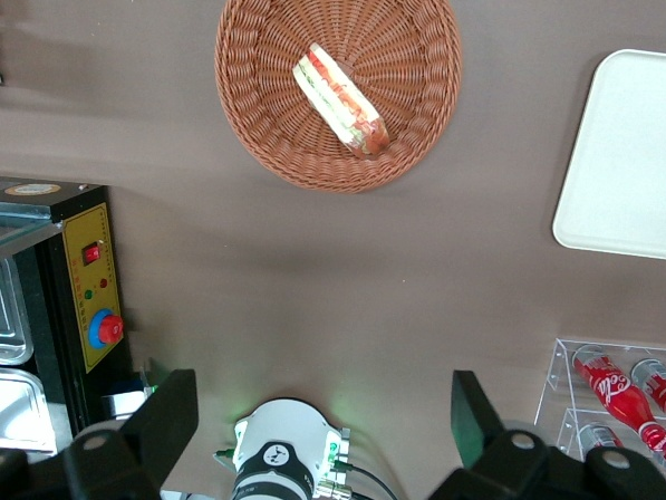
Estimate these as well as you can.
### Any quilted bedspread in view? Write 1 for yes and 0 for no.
0

### Give the pixel coordinates of a sandwich. It may not be in the frame, in which case answer "not visible".
column 340, row 101

